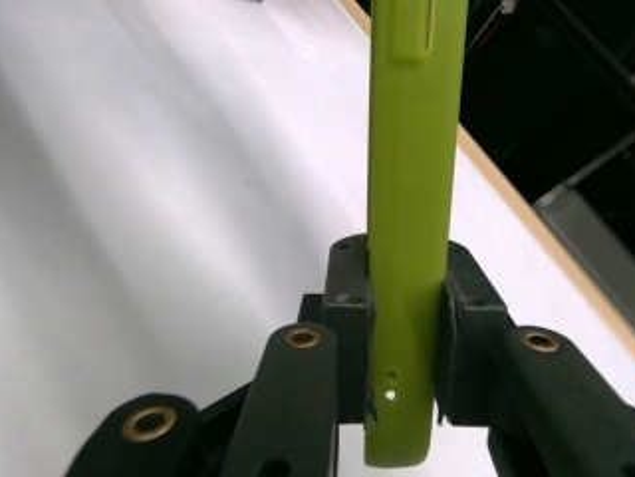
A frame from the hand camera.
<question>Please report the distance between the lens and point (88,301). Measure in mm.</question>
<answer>156 mm or so.</answer>
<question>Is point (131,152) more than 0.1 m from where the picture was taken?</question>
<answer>Yes</answer>
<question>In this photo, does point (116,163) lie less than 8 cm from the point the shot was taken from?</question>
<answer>No</answer>
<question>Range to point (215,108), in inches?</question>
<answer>Around 9.7 in.</answer>
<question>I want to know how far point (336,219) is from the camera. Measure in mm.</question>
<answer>246 mm from the camera.</answer>
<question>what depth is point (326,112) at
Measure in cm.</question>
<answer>I'd estimate 30.5 cm.</answer>
